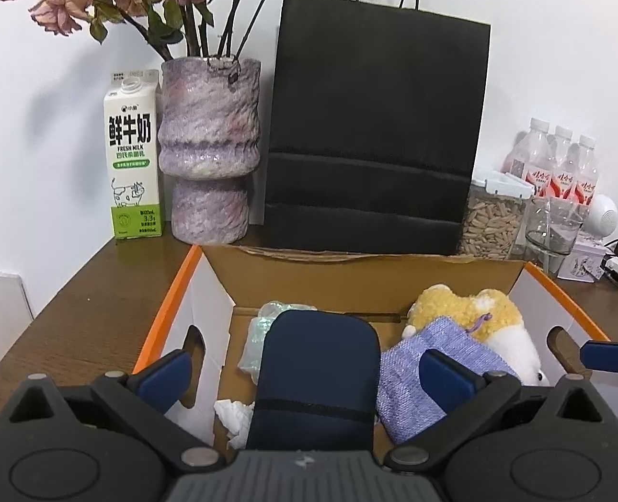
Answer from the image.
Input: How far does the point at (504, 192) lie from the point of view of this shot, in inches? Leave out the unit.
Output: 16.5
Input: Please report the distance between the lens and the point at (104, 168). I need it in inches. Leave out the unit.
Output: 20.4
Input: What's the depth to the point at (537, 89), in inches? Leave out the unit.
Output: 18.1
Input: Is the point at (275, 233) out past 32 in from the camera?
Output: No
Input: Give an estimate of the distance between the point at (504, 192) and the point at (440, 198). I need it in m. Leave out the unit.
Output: 0.095
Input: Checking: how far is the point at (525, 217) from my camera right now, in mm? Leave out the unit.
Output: 447
